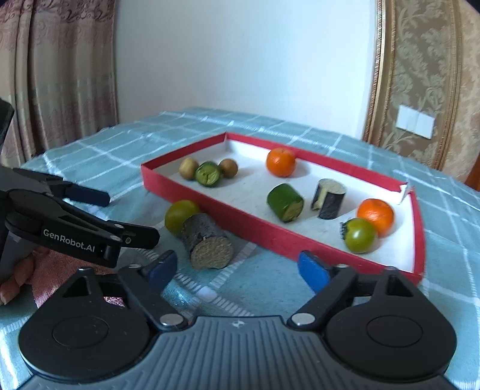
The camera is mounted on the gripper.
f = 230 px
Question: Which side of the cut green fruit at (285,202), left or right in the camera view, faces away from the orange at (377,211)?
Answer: left

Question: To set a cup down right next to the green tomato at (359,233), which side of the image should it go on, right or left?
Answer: right

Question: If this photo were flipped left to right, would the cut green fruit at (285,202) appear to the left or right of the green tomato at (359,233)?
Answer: right

